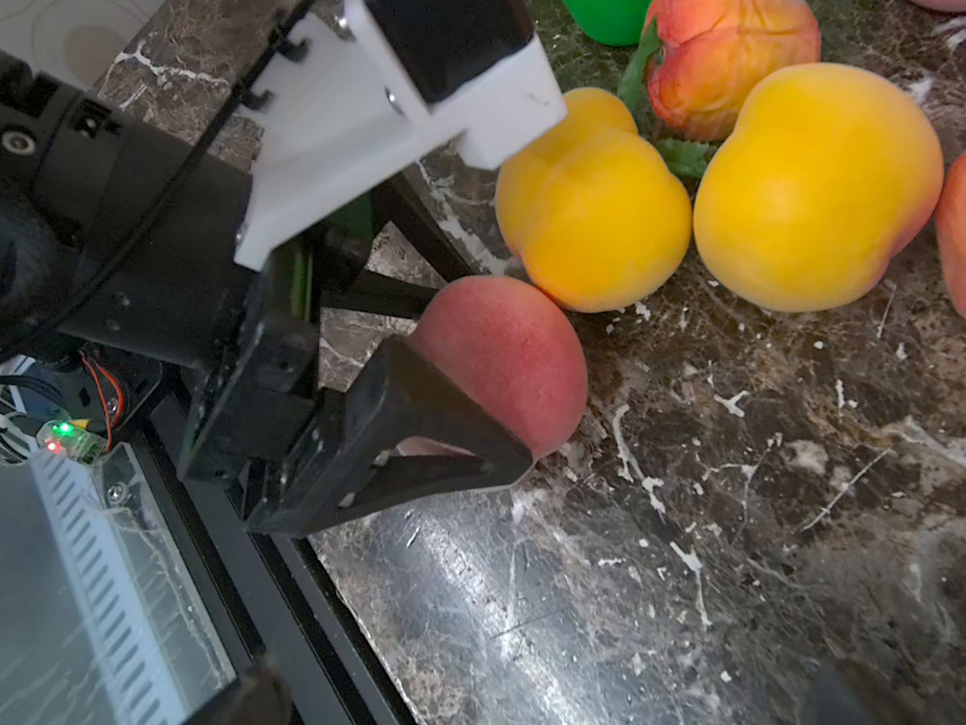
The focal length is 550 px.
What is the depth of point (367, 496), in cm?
17.4
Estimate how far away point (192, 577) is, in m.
0.296
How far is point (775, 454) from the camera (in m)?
0.222
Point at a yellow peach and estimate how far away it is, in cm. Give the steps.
Pixel: (588, 216)
Endpoints: (517, 258), (659, 156)
Size in pixels = √((659 − 517)² + (258 − 156)²) = 175 px
Actual size ≈ 6.5 cm
Distance from the camera = focal length × actual size / size in pixels = 550 × 6.5 / 175 = 20.4 cm
